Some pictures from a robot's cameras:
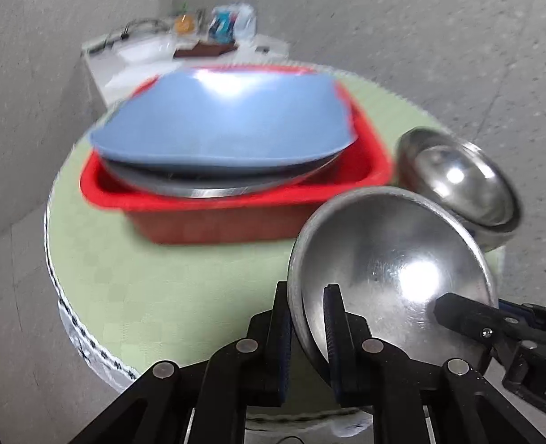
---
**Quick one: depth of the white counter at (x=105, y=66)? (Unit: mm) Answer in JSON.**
{"answer_mm": 698}

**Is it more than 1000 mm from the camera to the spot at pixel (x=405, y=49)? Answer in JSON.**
{"answer": false}

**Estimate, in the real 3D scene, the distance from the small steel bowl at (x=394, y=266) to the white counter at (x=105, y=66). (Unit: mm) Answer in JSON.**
{"answer_mm": 1005}

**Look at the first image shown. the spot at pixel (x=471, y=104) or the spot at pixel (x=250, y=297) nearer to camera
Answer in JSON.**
{"answer": "spot at pixel (x=250, y=297)"}

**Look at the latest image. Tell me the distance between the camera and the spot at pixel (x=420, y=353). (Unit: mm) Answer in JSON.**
{"answer_mm": 126}

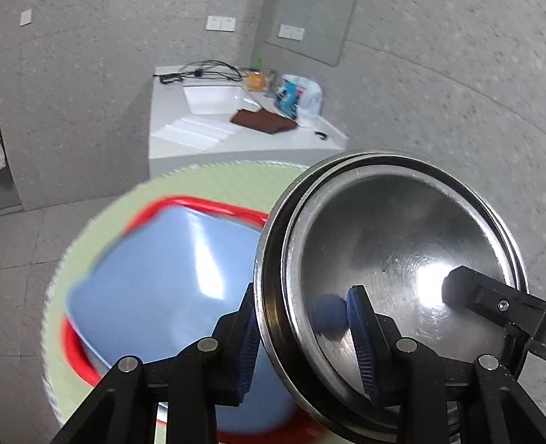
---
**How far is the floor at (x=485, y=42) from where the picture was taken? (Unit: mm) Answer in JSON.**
{"answer_mm": 319}

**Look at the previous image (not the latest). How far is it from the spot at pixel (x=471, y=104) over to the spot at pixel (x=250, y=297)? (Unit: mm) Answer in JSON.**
{"answer_mm": 511}

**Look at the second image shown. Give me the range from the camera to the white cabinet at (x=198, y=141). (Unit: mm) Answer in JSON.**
{"answer_mm": 691}

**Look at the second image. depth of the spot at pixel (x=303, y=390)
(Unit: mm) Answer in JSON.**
{"answer_mm": 88}

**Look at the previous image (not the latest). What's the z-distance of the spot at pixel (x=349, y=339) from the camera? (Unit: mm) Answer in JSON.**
{"answer_mm": 79}

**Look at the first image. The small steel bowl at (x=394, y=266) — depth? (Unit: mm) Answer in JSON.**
{"answer_mm": 151}

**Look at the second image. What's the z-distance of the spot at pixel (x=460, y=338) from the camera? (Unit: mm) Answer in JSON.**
{"answer_mm": 127}

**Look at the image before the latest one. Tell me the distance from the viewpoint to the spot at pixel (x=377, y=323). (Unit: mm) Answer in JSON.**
{"answer_mm": 139}

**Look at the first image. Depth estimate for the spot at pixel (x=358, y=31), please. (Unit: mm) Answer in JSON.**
{"answer_mm": 495}

